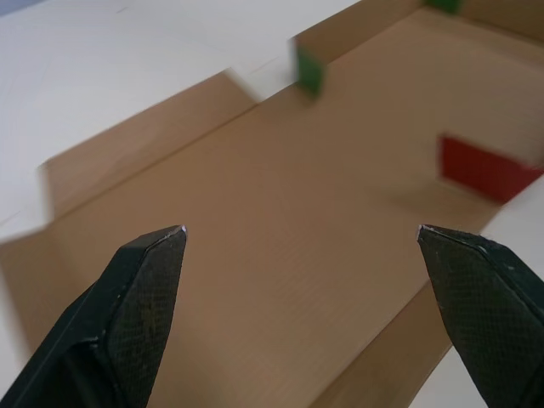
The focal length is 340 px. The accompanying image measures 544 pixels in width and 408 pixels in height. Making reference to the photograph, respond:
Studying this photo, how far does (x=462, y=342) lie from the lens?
8.0 centimetres

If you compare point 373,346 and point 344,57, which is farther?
point 344,57

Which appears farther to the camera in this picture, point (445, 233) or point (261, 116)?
point (261, 116)

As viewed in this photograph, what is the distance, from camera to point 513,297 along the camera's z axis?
63mm

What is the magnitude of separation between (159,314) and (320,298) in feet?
0.426

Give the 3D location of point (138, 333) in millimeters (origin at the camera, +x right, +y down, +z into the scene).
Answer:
(-27, 26, 67)

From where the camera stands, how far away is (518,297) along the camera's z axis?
0.062m

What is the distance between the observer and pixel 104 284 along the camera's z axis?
6.5 centimetres

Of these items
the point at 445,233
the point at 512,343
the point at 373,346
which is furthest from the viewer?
the point at 373,346

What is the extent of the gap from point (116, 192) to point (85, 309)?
210 millimetres

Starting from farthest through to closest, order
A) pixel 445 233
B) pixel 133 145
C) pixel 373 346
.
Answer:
pixel 133 145
pixel 373 346
pixel 445 233

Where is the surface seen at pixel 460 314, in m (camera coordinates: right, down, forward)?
(0.046, 0.027, 0.080)

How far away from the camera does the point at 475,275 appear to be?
7.3 cm

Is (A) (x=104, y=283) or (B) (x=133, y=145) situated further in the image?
(B) (x=133, y=145)

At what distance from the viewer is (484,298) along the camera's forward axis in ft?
0.231

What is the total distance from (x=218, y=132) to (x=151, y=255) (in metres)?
0.219

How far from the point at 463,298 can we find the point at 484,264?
0.013 m

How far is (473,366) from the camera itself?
7.5 cm

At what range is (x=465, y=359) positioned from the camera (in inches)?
3.08

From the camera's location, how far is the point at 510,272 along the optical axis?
67mm

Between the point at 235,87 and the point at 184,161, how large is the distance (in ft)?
0.311

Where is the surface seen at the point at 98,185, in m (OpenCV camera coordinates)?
(-0.133, -0.014, 0.251)
